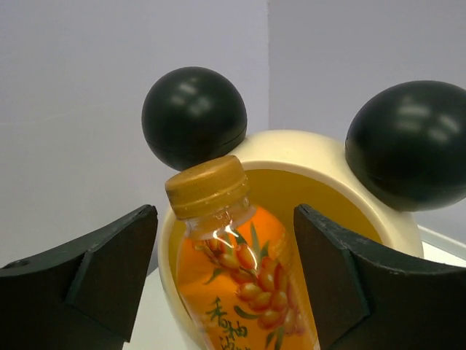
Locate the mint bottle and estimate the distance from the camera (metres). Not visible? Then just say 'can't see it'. can't see it
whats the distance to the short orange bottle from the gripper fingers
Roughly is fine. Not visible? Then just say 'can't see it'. 0.04m
